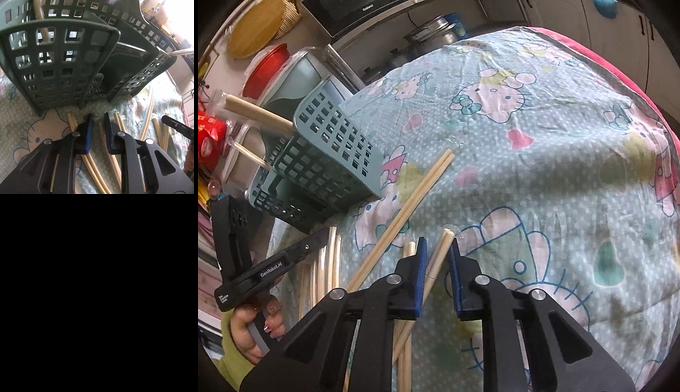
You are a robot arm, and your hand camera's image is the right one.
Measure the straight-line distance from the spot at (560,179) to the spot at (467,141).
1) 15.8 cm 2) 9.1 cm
2) 9.1 cm

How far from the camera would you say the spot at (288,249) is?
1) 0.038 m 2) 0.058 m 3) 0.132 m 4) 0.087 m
3) 0.132 m

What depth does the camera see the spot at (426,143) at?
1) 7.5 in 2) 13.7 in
1) 7.5 in

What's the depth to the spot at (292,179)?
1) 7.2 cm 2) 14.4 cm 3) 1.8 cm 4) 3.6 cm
2) 14.4 cm

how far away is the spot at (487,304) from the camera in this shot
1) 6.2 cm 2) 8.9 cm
1) 6.2 cm

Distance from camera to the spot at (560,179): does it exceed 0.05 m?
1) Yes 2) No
1) Yes

